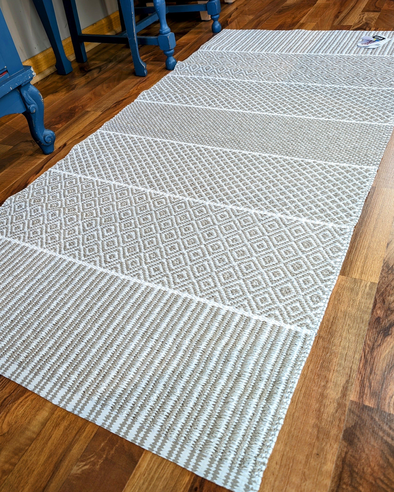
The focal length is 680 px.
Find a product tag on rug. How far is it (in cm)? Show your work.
Position in the image: (373, 41)
Opposite edges: (357, 43), (390, 39)
Apparent span = sqrt((390 - 357)**2 + (43 - 39)**2) = 33 px
Physical span ~ 11.0 cm
Distance = focal length * physical span / apparent span = 680 * 11.0 / 33 = 226.7 cm
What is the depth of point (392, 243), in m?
1.449
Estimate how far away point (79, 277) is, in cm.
142.9
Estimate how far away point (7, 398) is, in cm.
127.2
